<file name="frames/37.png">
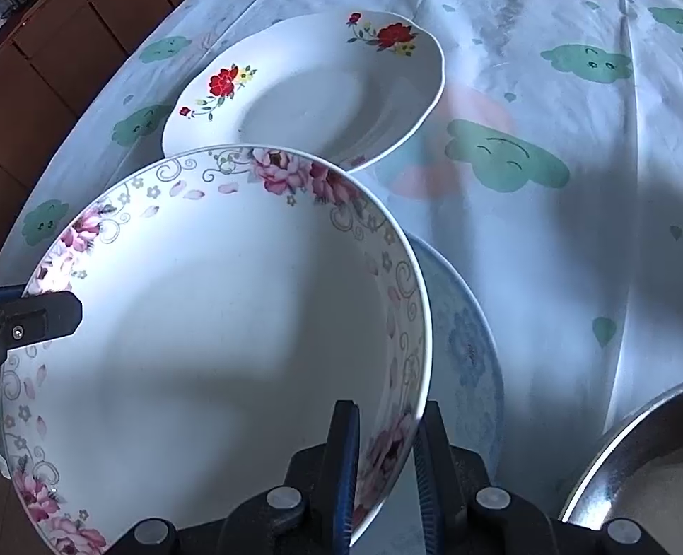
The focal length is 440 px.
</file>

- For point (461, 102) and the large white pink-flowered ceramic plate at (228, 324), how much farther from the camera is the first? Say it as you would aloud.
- Seven centimetres.
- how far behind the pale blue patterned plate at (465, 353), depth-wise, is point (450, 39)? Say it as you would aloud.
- Twelve centimetres.
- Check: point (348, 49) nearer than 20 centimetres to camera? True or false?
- False.
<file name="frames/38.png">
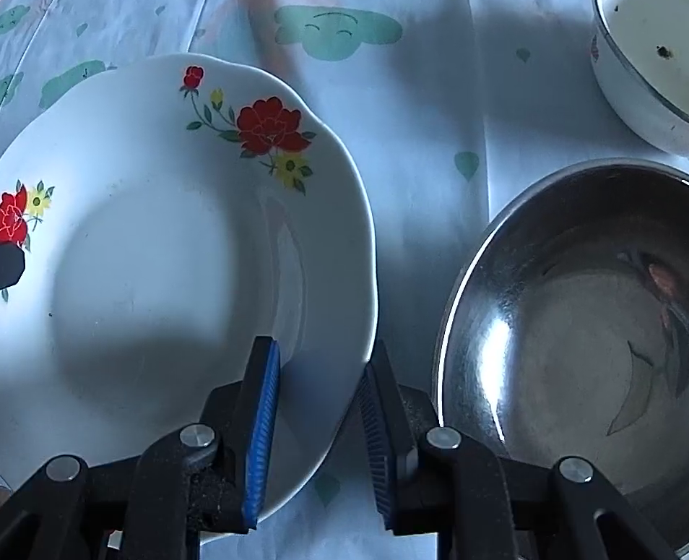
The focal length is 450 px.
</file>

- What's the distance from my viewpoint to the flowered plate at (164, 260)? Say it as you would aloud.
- Fifteen centimetres.
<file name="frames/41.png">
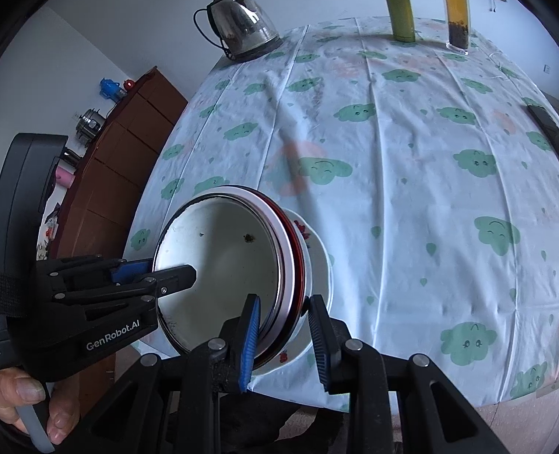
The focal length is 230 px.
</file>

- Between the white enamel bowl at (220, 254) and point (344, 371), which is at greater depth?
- The white enamel bowl at (220, 254).
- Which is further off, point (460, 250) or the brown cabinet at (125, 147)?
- The brown cabinet at (125, 147).
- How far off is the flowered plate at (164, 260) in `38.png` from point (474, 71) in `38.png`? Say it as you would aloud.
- Sixteen centimetres.
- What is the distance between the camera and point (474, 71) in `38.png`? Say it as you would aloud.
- Nineteen centimetres.
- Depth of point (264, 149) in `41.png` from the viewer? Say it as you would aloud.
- Thirty-three centimetres.
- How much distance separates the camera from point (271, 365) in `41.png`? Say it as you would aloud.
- Seventeen centimetres.
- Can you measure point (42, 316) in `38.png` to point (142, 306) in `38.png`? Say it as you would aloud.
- Five centimetres.
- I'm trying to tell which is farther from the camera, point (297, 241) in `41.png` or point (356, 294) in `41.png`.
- Point (356, 294) in `41.png`.
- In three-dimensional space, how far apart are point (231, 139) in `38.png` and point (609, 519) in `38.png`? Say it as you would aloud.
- Fifteen centimetres.
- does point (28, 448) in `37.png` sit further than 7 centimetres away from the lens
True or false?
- True.
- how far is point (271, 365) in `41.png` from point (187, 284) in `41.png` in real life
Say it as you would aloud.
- Ten centimetres.
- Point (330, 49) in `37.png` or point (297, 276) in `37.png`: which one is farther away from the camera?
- Point (330, 49) in `37.png`.
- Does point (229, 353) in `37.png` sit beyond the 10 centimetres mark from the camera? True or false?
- True.
